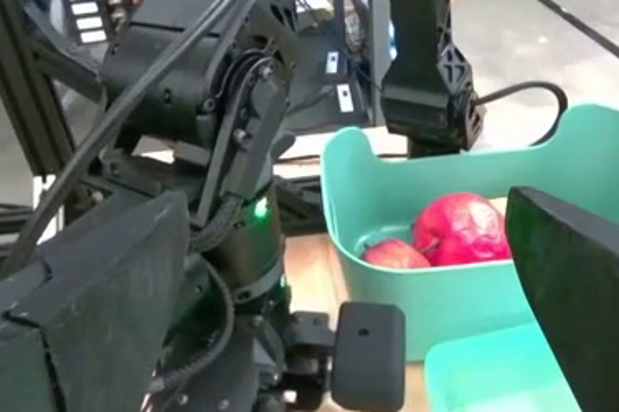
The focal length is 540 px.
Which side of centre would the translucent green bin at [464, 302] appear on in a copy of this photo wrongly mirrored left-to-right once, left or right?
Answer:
left
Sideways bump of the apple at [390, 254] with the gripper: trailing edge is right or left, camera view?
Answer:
left
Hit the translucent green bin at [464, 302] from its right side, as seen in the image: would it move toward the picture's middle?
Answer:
yes
